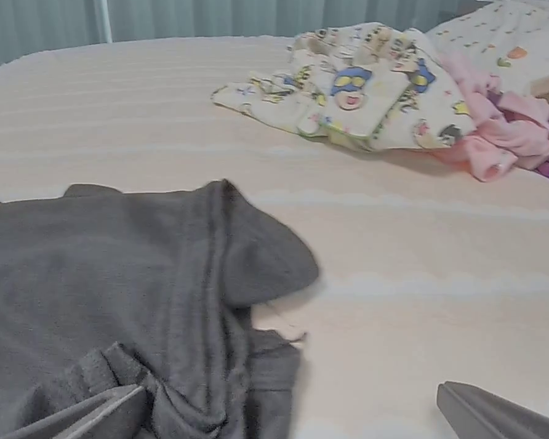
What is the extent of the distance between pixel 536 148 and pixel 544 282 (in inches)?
7.30

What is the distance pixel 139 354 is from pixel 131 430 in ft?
0.103

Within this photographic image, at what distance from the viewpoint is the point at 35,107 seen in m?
0.429

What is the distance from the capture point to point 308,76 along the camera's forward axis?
365mm

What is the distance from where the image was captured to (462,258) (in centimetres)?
17.8

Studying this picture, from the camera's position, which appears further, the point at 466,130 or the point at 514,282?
the point at 466,130

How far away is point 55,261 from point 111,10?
1743mm

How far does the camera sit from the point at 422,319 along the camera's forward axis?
143mm

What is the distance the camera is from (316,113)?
1.029 feet

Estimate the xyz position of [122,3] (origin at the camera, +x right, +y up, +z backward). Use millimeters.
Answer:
(-742, 1056, -1305)

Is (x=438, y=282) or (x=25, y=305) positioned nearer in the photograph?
(x=25, y=305)

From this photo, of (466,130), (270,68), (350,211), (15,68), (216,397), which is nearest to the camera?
(216,397)

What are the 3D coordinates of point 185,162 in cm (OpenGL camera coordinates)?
(-7.5, 4.8, -26.4)

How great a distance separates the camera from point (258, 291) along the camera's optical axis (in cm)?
13.8

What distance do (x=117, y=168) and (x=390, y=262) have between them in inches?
8.88

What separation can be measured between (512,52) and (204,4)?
4.263ft

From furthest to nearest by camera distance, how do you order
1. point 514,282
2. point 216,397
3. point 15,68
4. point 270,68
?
1. point 15,68
2. point 270,68
3. point 514,282
4. point 216,397

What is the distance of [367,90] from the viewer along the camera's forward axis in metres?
0.263

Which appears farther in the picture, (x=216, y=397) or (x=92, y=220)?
(x=92, y=220)

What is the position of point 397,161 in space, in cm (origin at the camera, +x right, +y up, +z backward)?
(11.2, 5.4, -27.7)

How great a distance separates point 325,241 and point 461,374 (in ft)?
0.336

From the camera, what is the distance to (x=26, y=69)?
0.792 m

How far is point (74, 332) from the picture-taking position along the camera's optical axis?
0.368ft
